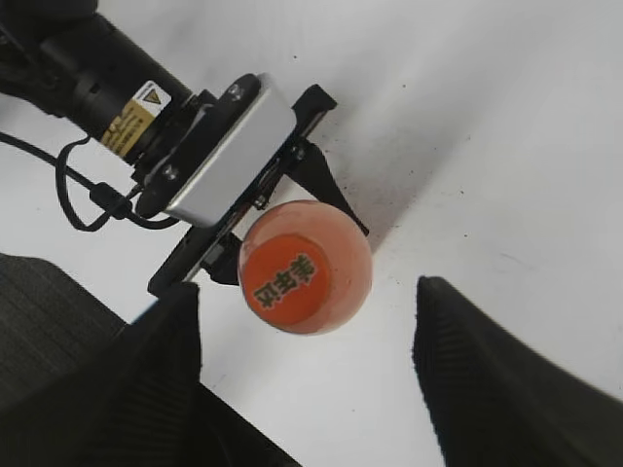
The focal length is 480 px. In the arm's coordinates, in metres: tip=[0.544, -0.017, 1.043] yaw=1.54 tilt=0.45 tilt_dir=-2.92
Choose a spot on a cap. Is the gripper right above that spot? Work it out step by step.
Cap: at (289, 275)
Spot straight below the gripper: (318, 296)
Offset right in the picture ≈ -0.009 m
Offset up in the picture ≈ 0.007 m
Picture right, in the arm's axes = (cos(yaw), sin(yaw)) = (cos(1.54), sin(1.54)) = (0.031, 1.000)
Picture up, in the arm's axes = (-sin(yaw), cos(yaw)) = (-1.000, 0.031)
Move = offset right × picture right + offset up × picture up = -0.009 × (0.031, 1.000) + 0.007 × (-1.000, 0.031) = (-0.007, -0.009) m
Target = tip + move = (0.544, -0.017) + (-0.007, -0.009) = (0.537, -0.026) m
Length of the move = √((-0.007)² + (-0.009)²) = 0.011 m
Lined up (within 0.02 m)? 0.011 < 0.02, so yes
